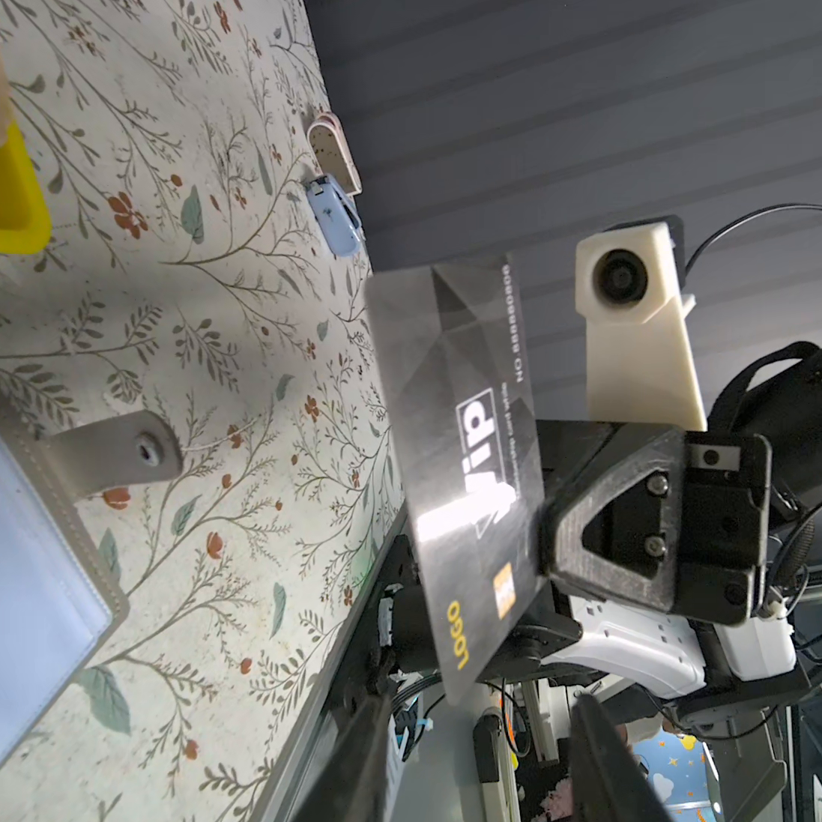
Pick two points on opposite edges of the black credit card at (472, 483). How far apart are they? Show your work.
Real size ≈ 8.6 cm
Edge pixels: (436, 264), (500, 645)
Size in pixels = √((500 − 436)² + (645 − 264)²) = 386 px
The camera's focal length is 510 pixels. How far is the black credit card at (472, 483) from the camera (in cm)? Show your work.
Depth = focal length × real size / size in pixels = 510 × 8.6 / 386 = 11.4 cm
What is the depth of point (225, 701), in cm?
22.6
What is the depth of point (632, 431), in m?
0.19
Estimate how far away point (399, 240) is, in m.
0.62
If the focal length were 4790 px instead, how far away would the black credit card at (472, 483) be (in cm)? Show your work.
Depth = focal length × real size / size in pixels = 4790 × 8.6 / 386 = 106.7 cm
